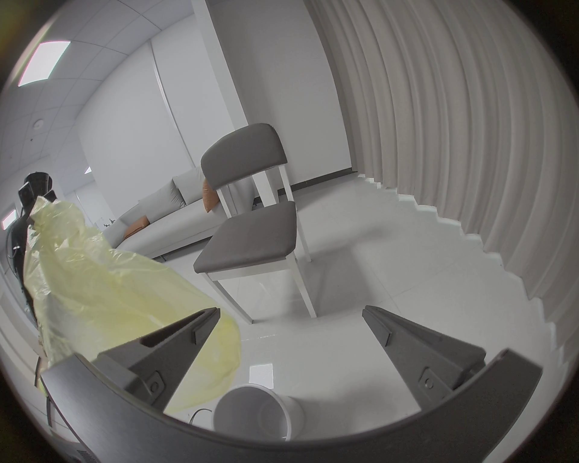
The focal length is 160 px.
Q: distance between the surface at 238,250 and the surface at 193,271?

1.09 m

Q: distance between the surface at 249,146 and the surface at 179,125?

1.81 m

Q: distance between the surface at 226,131 and the surface at 186,162?

0.68 m

